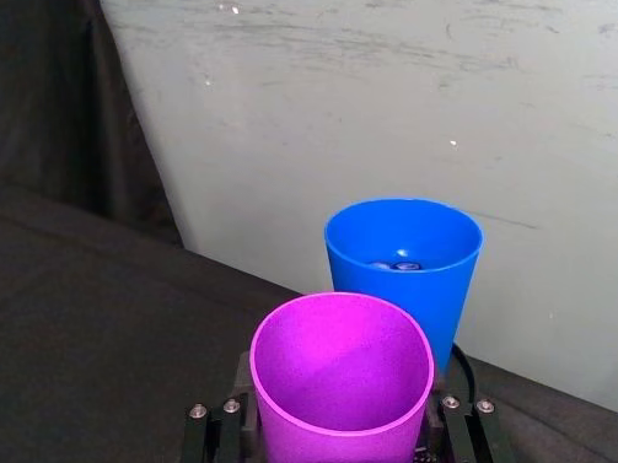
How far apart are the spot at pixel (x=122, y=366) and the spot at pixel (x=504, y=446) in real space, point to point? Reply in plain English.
The vector from the spot at pixel (x=122, y=366) to the spot at pixel (x=504, y=446) has a length of 33.2 cm.

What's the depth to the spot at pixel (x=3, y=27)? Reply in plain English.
The depth of the spot at pixel (x=3, y=27) is 68.1 cm.

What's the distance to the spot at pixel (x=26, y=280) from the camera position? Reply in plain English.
In this image, the depth of the spot at pixel (x=26, y=280) is roughly 49.0 cm.

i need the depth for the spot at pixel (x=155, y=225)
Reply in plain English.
Looking through the camera, the spot at pixel (x=155, y=225) is about 97.6 cm away.

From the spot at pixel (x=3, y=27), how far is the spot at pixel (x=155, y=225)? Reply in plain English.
The 3D distance between the spot at pixel (x=3, y=27) and the spot at pixel (x=155, y=225) comes to 43.2 cm.

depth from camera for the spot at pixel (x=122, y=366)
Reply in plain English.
The camera is separated from the spot at pixel (x=122, y=366) by 38.7 cm.

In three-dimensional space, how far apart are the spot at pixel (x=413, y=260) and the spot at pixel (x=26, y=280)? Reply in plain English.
From the spot at pixel (x=413, y=260) to the spot at pixel (x=26, y=280) it is 42.2 cm.

